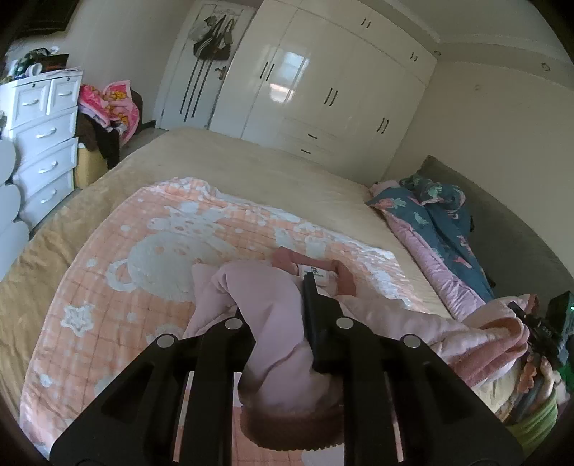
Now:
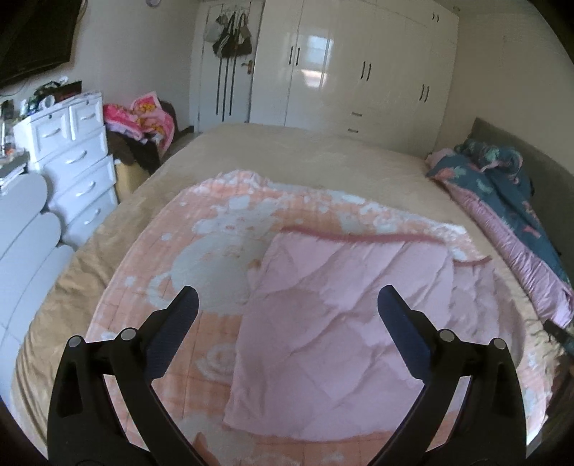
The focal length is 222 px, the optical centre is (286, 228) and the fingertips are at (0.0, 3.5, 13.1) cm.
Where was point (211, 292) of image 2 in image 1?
[160, 280]
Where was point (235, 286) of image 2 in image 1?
[180, 278]
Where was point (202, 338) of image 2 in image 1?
[151, 319]
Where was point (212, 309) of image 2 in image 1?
[160, 295]
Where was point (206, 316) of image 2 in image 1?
[154, 300]
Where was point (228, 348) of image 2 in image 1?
[172, 328]
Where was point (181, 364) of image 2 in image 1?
[133, 338]
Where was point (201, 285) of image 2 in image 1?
[152, 274]
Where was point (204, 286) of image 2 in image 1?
[155, 275]
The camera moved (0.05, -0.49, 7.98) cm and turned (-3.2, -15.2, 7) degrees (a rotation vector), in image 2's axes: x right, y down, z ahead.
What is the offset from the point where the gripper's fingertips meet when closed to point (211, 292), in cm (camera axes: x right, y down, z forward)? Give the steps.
Match in image 1: (160, 280)
Lens distortion: too large to triangulate
Estimated depth ≈ 34.3 cm
Right of the camera ≈ -12.5 cm
Down from the camera ≈ 10.6 cm
From the fingertips = (right, down, depth) - fingertips = (-12.5, 10.6, 34.3) - (0.0, 3.5, 13.1) = (-12.5, 7.1, 21.2) cm
Between the fingers? no
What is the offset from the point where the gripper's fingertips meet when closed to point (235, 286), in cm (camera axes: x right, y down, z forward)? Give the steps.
Match in image 1: (180, 278)
Lens distortion: too large to triangulate
Estimated depth ≈ 36.3 cm
Right of the camera ≈ -8.8 cm
Down from the camera ≈ 9.9 cm
From the fingertips = (right, down, depth) - fingertips = (-8.8, 9.9, 36.3) - (0.0, 3.5, 13.1) = (-8.8, 6.4, 23.2) cm
Between the fingers? no
